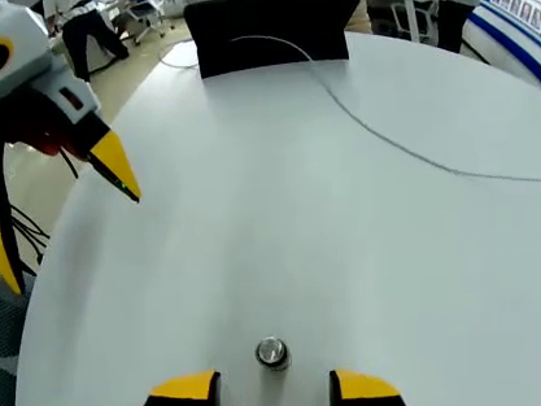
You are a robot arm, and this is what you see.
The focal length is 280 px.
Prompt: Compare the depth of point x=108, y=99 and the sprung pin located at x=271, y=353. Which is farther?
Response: point x=108, y=99

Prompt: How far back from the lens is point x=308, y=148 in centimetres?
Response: 26.1

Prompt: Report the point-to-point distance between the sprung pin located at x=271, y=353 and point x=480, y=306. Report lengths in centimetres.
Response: 17.1

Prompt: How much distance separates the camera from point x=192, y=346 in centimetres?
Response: 16.2

